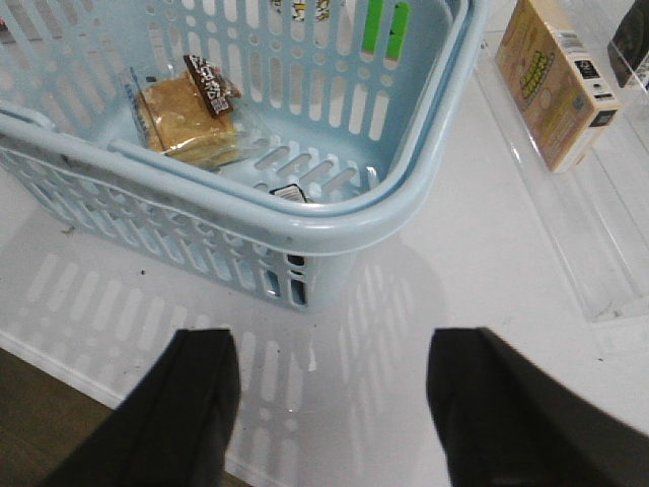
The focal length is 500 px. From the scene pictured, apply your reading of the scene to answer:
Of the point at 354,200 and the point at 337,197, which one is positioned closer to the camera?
the point at 354,200

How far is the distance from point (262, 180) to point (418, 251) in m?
0.149

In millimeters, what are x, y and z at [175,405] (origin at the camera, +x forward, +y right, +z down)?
(86, -25, 30)

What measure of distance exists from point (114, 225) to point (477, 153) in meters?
0.326

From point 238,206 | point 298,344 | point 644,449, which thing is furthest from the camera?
point 298,344

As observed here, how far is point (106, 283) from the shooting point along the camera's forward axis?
0.392m

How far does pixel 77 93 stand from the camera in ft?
1.349

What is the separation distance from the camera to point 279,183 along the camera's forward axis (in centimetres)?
44.0

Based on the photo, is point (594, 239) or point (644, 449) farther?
point (594, 239)

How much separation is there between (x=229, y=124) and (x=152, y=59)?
0.118 meters

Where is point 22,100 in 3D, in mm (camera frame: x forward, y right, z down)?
(366, -217, -95)

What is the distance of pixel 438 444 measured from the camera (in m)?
0.343

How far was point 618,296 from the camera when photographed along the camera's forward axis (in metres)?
0.406

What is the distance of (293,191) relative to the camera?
0.365 metres

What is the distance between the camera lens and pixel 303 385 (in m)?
0.360

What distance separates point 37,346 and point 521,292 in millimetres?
371

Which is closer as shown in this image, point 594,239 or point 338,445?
point 338,445

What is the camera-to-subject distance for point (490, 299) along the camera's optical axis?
399 millimetres

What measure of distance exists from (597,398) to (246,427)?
251 millimetres

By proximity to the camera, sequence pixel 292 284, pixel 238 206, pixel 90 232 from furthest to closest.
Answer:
pixel 90 232 → pixel 292 284 → pixel 238 206

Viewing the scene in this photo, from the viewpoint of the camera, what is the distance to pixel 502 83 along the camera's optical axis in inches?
20.60

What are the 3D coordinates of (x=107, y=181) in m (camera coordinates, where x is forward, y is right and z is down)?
(0.229, -0.098, -0.023)

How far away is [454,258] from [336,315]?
0.113 metres
